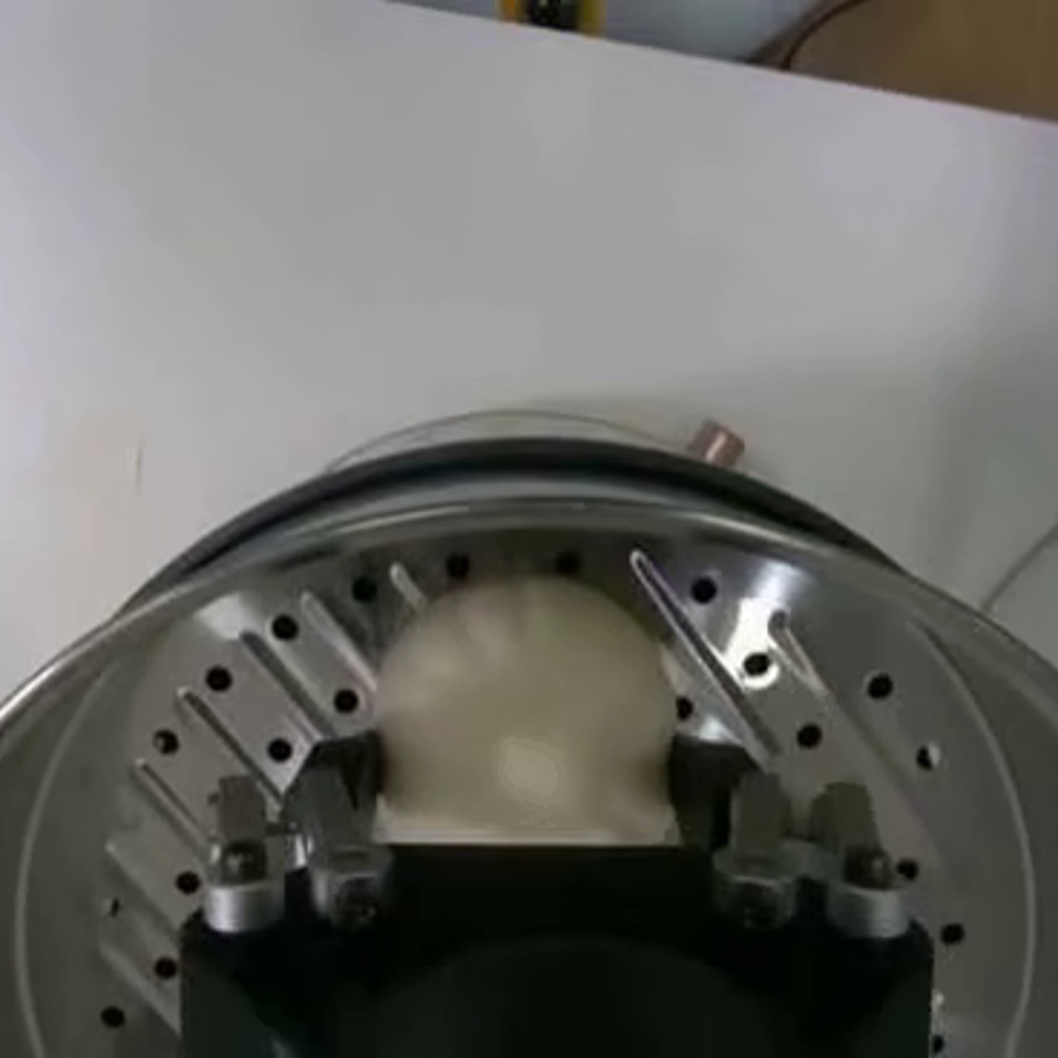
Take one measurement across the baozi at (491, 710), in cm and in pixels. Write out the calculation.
True size ~ 7.4 cm
Endpoints: (375, 710), (674, 710)
Size in pixels = 674 - 375 = 299 px
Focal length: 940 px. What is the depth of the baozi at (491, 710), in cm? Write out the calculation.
Depth = focal length * true size / size in pixels = 940 * 7.4 / 299 = 23.3 cm
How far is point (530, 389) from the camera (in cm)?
37.4
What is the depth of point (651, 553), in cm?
23.9
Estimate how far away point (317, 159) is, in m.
0.356
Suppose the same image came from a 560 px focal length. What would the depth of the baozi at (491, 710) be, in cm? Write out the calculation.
Depth = focal length * true size / size in pixels = 560 * 7.4 / 299 = 13.9 cm
